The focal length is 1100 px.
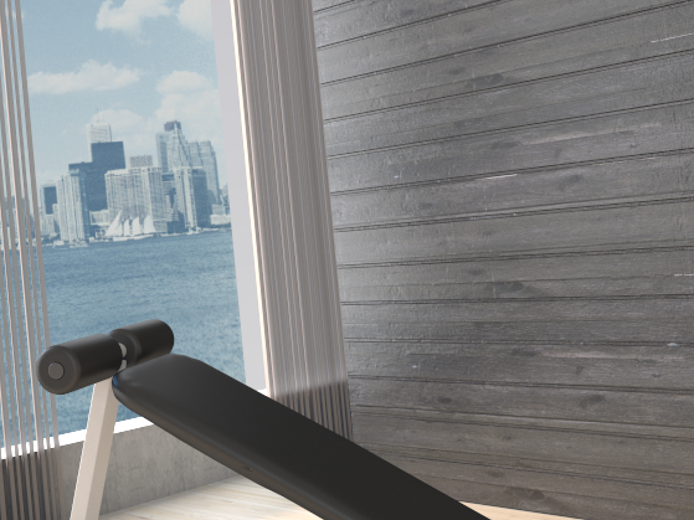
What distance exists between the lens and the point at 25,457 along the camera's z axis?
3.41 metres

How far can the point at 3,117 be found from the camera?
340 centimetres

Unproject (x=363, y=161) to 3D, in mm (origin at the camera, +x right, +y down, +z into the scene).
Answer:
(53, -329, 3690)

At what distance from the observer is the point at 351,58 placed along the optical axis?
3.68 meters

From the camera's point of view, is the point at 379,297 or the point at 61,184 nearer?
the point at 379,297

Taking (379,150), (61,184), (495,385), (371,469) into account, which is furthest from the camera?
(61,184)

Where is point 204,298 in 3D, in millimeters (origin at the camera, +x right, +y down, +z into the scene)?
(-4307, 1160, 33044)

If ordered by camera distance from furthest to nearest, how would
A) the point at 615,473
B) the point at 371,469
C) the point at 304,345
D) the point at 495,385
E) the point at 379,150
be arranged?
the point at 304,345 > the point at 379,150 > the point at 495,385 > the point at 615,473 > the point at 371,469

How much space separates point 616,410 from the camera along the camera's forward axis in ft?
10.3

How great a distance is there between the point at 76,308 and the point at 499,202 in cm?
2985

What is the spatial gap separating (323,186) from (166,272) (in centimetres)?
2877

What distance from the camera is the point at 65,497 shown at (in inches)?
142

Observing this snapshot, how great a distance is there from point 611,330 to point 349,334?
3.25 ft

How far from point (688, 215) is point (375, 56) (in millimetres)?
1174

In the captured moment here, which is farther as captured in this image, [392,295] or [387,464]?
[392,295]

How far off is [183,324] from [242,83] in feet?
95.7

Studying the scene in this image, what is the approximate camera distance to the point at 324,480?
179 cm

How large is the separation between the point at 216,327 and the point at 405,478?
3145 cm

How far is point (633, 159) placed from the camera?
3031 millimetres

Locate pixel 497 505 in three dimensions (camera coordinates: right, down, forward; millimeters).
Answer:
(454, 747, 3444)

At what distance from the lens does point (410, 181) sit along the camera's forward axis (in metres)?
3.56

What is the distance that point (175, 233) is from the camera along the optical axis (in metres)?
32.8
